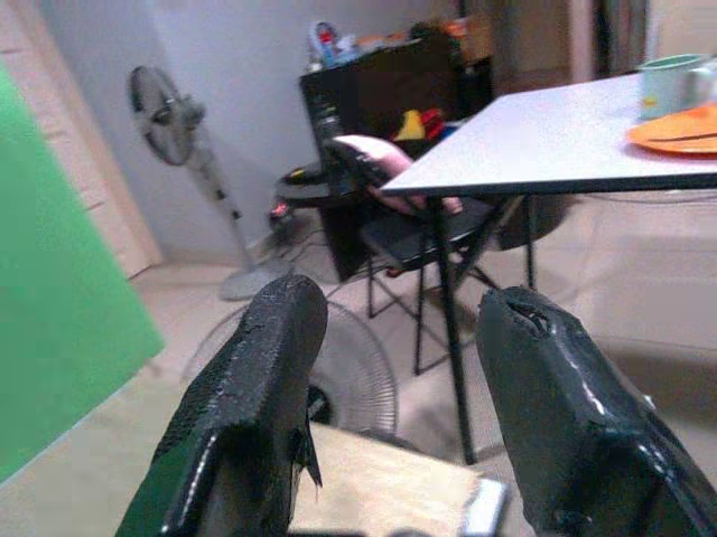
- Work out how far the point at column 295, row 469 is from the camera's viewpoint. I need it in cm. Digits only.
= 7.8
- For the point at column 61, row 507 and the point at column 248, row 333, how much farther from the camera is the first in cm? Digits only.
= 26.9
- So is the point at column 115, row 367 further from the camera than 20 cm, would you say? Write 1 for yes and 0 for no.
= 1
- the point at column 46, row 430 further from lens than the point at column 534, row 318
Write 1 for yes and 0 for no.
= 1
- Measure how far the point at column 46, row 430 and the point at column 114, row 267 are from each other. I need it in cm. Digits only.
= 15.8
- Let me know whether the point at column 114, row 267 is farther from the camera than 75 cm. Write 1 for yes and 0 for no.
= 0
- How far do you reckon the point at column 295, row 469 is from the point at column 248, row 333 in cm? Digits only.
= 2.5
- I'm wondering how far the point at column 115, row 367 is from the point at column 534, row 318. I need it in cm. Digits only.
= 48.5
